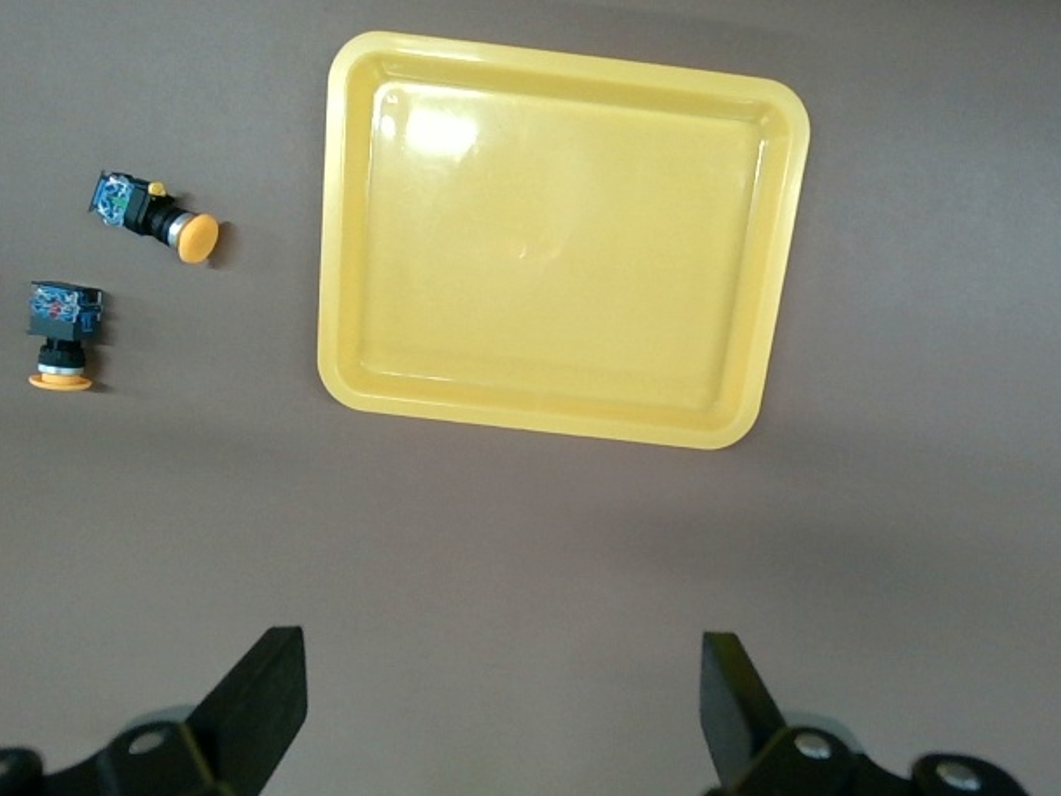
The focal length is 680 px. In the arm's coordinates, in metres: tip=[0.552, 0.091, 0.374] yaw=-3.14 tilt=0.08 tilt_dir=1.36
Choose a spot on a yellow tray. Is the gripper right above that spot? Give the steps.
Yellow tray: at (555, 248)
Where the gripper would land: (543, 382)
Error right in the picture ~ 0.011 m
Error up in the picture ~ 0.102 m
Picture right, in the arm's axes = (cos(yaw), sin(yaw)) = (cos(-3.14), sin(-3.14)) = (-1.000, -0.002)
Picture up, in the arm's axes = (-sin(yaw), cos(yaw)) = (0.002, -1.000)
Move = error right * picture right + error up * picture up = 0.011 * (-1.000, -0.002) + 0.102 * (0.002, -1.000) = (-0.011, -0.102) m
Target = tip + move = (0.552, 0.091) + (-0.011, -0.102) = (0.541, -0.011) m
Length of the move = sqrt((-0.011)**2 + (-0.102)**2) = 0.103 m
Lined up (within 0.02 m)? 0.103 >= 0.02, so no
